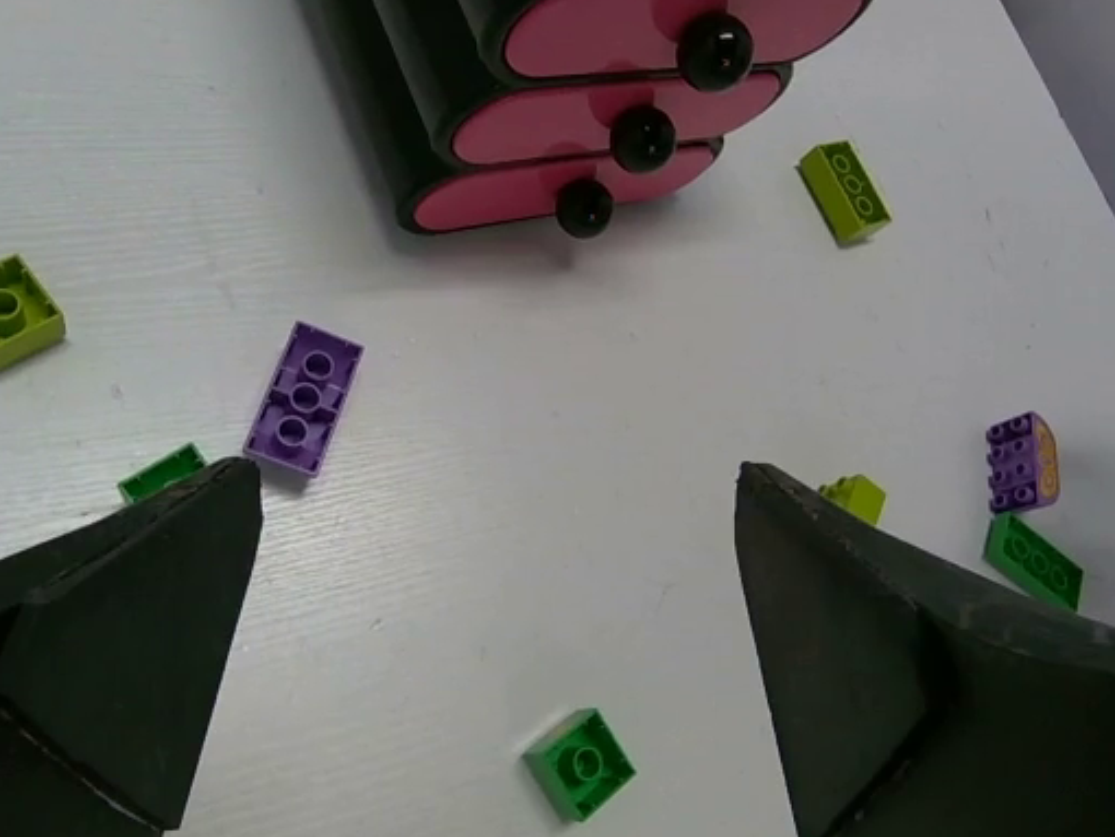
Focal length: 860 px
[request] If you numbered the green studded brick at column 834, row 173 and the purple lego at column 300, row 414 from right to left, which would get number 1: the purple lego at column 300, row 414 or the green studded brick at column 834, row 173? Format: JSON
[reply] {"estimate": "the green studded brick"}
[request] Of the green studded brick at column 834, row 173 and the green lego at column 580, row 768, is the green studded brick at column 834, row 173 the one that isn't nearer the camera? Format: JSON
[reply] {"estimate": "yes"}
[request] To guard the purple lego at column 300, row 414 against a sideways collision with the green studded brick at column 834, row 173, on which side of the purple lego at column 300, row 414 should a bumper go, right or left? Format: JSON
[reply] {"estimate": "right"}
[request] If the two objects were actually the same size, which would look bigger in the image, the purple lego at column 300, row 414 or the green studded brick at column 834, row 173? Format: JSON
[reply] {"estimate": "the purple lego"}
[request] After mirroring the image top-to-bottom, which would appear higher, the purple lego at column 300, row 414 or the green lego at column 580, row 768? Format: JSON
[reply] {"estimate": "the green lego"}
